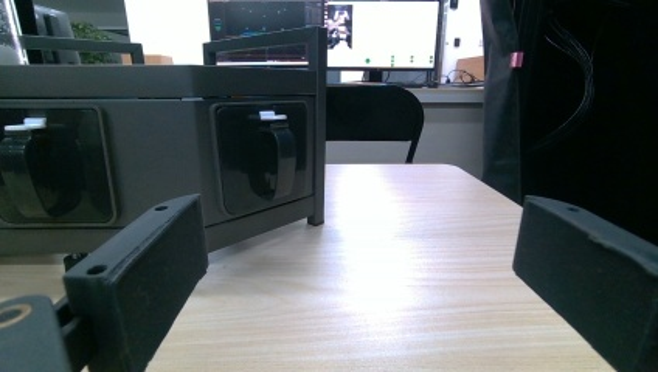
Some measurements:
Question: Which is at less depth: point (374, 67) or point (585, 169)?
A: point (374, 67)
B: point (585, 169)
Answer: B

Question: Work out how far point (337, 22) is from the camera's viewpoint.
A: 1.78 m
B: 0.62 m
C: 1.05 m
D: 0.37 m
Answer: A

Question: Give an estimate of the distance between point (576, 53) and point (374, 67).
A: 1.89 m
B: 0.91 m
Answer: B

Question: please estimate depth for point (576, 53)
A: 1.19 m
B: 2.37 m
C: 4.72 m
D: 9.39 m
Answer: A

Question: What's the range from the camera to point (488, 65)?
A: 0.66 m
B: 1.36 m
C: 1.95 m
D: 0.95 m
Answer: B

